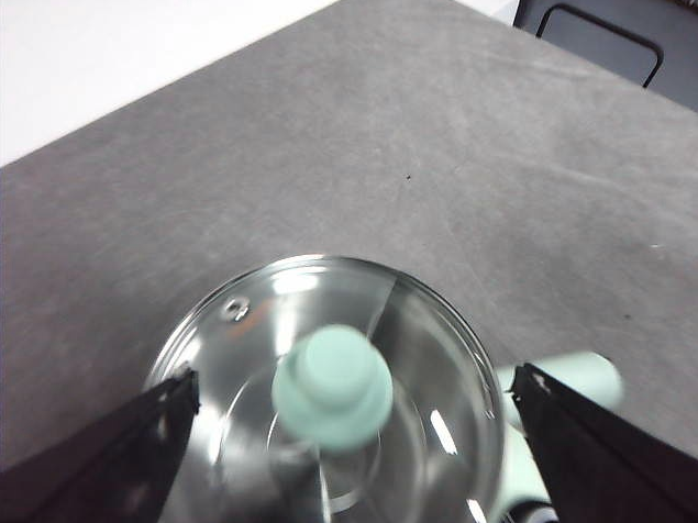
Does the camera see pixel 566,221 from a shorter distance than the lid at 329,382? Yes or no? no
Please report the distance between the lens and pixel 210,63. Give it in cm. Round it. about 61 cm
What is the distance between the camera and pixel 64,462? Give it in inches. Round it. about 3 in
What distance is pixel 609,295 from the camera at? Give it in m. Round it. about 0.46 m
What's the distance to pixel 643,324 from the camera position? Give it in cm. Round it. about 44 cm
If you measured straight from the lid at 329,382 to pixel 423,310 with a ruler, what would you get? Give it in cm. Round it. about 8 cm
